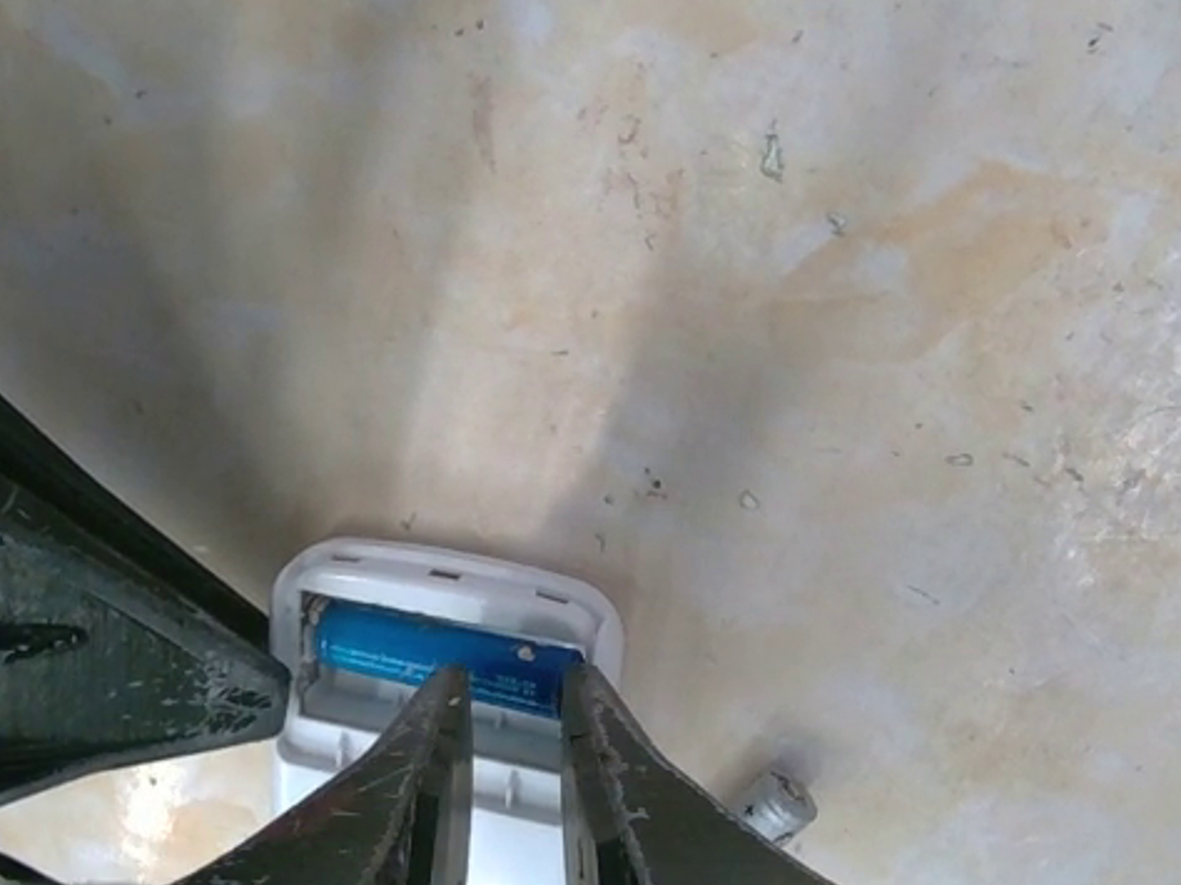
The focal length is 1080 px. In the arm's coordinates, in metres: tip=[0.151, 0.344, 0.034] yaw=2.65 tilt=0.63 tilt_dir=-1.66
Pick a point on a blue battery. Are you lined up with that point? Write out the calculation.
Blue battery: pixel (379, 641)
Where the gripper would land if lowered straight down: (534, 661)
Offset right in the image ≈ -0.024 m
Offset up in the image ≈ 0.000 m
Image right, in the arm's axes = (cos(yaw), sin(yaw)) = (cos(2.65), sin(2.65)) = (-0.882, 0.472)
Image up, in the arm's axes = (-sin(yaw), cos(yaw)) = (-0.472, -0.882)
Move = offset right × image right + offset up × image up = -0.024 × (-0.882, 0.472) + 0.000 × (-0.472, -0.882) = (0.021, -0.011) m
Target = tip + move = (0.151, 0.344) + (0.021, -0.011) = (0.172, 0.333) m
Distance to move = √(0.021² + (-0.011)²) = 0.024 m
Lined up (within 0.02 m)? 0.024 ≥ 0.02, so no
